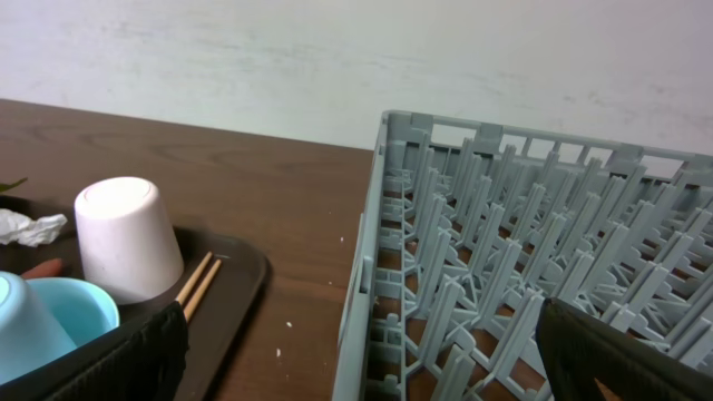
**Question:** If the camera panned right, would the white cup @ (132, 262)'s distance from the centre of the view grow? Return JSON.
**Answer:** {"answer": "yes"}

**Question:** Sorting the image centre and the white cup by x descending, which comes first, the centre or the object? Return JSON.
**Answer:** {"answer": "the centre"}

